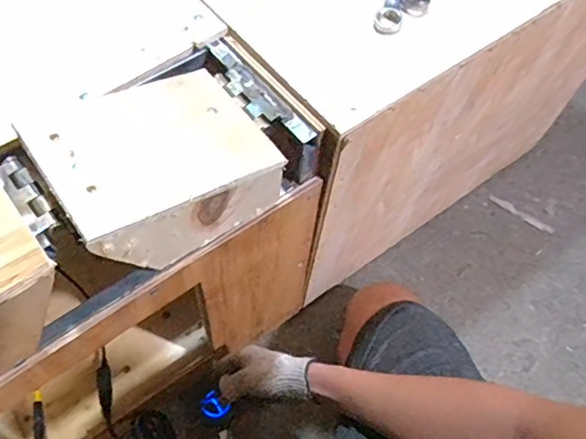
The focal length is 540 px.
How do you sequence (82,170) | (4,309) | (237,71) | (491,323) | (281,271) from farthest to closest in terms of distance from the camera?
(491,323) → (281,271) → (237,71) → (82,170) → (4,309)

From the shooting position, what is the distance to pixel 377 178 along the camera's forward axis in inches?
25.64

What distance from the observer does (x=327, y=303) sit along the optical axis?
892 mm

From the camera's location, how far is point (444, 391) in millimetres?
534

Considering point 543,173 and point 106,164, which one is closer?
point 106,164

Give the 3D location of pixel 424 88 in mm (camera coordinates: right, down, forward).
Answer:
(127, -126, 557)

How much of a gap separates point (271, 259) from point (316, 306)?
271mm

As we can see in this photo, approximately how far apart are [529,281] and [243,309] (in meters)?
0.52

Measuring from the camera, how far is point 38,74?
52.8 centimetres

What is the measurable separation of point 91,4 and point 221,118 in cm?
22.2

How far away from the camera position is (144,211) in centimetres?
42.7

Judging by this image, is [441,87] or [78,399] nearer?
[441,87]

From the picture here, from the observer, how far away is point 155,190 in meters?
0.44

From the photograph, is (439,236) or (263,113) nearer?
(263,113)

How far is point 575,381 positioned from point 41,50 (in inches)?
34.11

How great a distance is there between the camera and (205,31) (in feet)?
1.88

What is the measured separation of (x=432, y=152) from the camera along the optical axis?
0.72m

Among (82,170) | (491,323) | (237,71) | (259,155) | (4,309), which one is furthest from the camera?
(491,323)

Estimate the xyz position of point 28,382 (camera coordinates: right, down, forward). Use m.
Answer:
(-0.245, 0.151, 0.466)

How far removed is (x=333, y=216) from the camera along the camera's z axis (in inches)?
25.57

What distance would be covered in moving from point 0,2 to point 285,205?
0.38 metres

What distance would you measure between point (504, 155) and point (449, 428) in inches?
21.64

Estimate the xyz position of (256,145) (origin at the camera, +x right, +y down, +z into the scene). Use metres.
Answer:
(-0.036, -0.067, 0.501)
